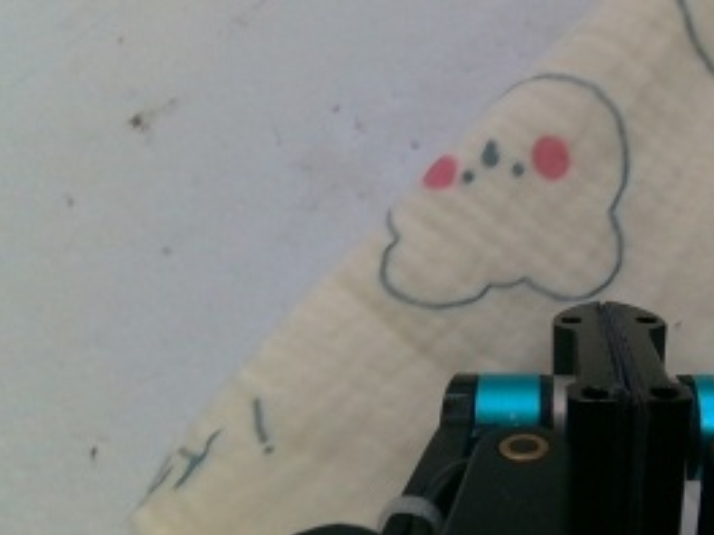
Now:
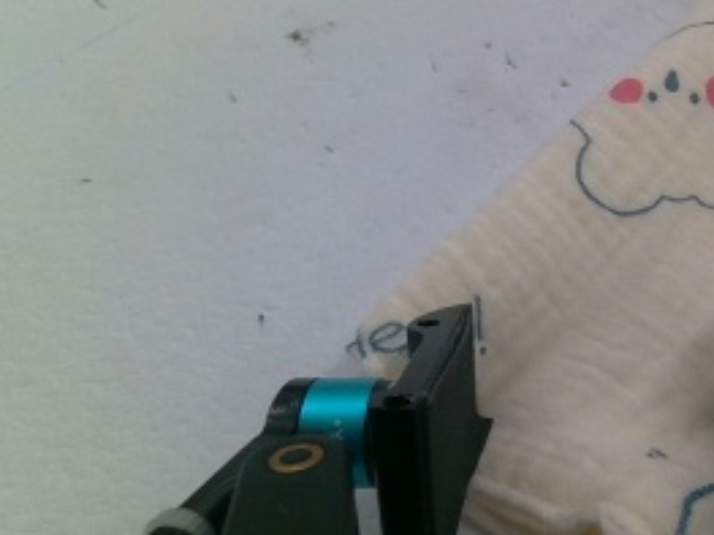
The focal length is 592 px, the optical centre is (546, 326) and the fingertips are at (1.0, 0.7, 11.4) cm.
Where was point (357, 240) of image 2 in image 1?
[191, 353]
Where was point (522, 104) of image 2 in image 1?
[368, 176]
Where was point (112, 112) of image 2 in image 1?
out of view
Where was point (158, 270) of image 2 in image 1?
out of view
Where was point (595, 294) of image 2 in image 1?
[407, 382]
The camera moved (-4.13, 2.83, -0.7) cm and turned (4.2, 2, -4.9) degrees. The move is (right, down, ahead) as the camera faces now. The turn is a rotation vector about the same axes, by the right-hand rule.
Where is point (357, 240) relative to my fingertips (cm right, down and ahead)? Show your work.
Match in image 1: (191, 353)
Lens distortion: small
Without the rotation = (191, 353) rotated by (-4.2, -2, 4.9) degrees = (158, 366)
Parallax in x = 158 - 357 = -199 px
Pixels from centre = 158 - 546 = -388 px
Depth = (focal length * move right - pixels from centre * move ahead) / parallax = (592 * (-4.13) - (-388) * (-0.7)) / (-199) = (-2444.96 - 271.6) / (-199) = -2716.56 / (-199) = 13.7 cm
Right of the camera = (x - centre x) * depth / focal length = (357 - 546) * 13.7 / 592 = -4.4 cm
Down from the camera = (y - centre y) * depth / focal length = (240 - 326) * 13.7 / 592 = -2.0 cm
Offset = (right, down, depth) - fingertips = (-4.4, -2.0, 13.7) - (1.0, 0.7, 11.4) = (-5.4, -2.7, 2.3) cm
If I closed now, would that point be between the fingertips? no
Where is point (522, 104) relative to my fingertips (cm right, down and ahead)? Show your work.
Match in image 1: (368, 176)
Lens distortion: small
Without the rotation = (368, 176) rotated by (-4.2, -2, 4.9) degrees = (360, 205)
Parallax in x = 360 - 522 = -162 px
Pixels from centre = 360 - 546 = -186 px
Depth = (focal length * move right - pixels from centre * move ahead) / parallax = (592 * (-4.13) - (-186) * (-0.7)) / (-162) = (-2444.96 - 130.2) / (-162) = -2575.16 / (-162) = 15.9 cm
Right of the camera = (x - centre x) * depth / focal length = (522 - 546) * 15.9 / 592 = -0.6 cm
Down from the camera = (y - centre y) * depth / focal length = (104 - 326) * 15.9 / 592 = -6.0 cm
Offset = (right, down, depth) - fingertips = (-0.6, -6.0, 15.9) - (1.0, 0.7, 11.4) = (-1.6, -6.7, 4.5) cm
If I closed now, would that point be between the fingertips? no
